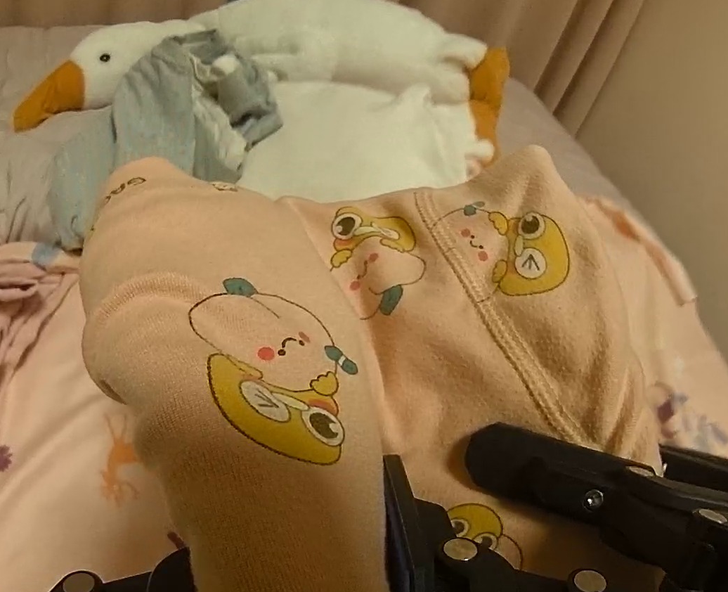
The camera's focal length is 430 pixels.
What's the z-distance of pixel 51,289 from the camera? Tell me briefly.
370 millimetres.

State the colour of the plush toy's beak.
The plush toy's beak is orange.

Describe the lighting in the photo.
Dim, warm indoor lighting

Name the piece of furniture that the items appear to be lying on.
A bed

